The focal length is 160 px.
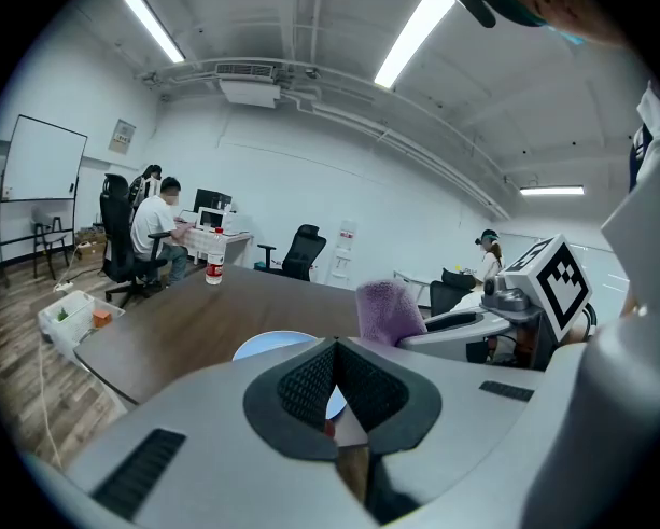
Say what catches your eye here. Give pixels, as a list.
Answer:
- whiteboard (42, 161)

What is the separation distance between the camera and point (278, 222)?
9.409ft

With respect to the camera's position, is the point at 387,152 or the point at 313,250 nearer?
the point at 313,250

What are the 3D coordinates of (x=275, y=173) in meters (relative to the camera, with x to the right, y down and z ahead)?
(-1.033, -1.681, 2.731)

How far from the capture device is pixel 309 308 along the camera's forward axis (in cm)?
66.2

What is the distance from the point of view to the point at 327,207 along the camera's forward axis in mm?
2965

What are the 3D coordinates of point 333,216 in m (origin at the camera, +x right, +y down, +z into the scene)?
(0.058, -0.915, 2.996)

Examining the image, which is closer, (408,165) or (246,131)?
(246,131)

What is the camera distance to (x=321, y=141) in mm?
2756

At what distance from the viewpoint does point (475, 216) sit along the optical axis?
3.624m

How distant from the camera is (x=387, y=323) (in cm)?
13.3

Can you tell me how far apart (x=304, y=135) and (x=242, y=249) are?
8.235 feet

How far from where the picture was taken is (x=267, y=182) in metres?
2.734

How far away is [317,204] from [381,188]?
1383 millimetres

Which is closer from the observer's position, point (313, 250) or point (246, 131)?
point (313, 250)

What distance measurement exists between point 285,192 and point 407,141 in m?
2.418

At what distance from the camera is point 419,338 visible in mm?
126

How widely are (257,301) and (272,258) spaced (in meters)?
2.460
